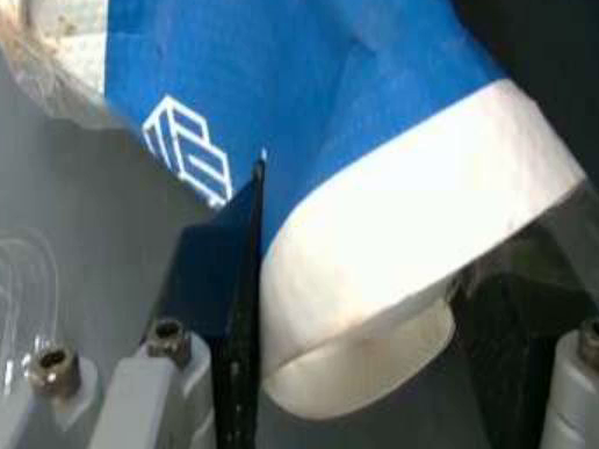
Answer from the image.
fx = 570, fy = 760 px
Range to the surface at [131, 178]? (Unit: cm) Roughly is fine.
Around 17 cm.

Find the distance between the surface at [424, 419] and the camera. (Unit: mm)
Around 121 mm.

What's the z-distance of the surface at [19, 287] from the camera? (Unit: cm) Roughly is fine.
Around 16 cm.

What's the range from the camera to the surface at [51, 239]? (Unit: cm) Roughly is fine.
Around 16 cm.

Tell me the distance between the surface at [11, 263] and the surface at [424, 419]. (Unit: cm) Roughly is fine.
Around 12 cm.

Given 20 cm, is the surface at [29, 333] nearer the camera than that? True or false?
True.

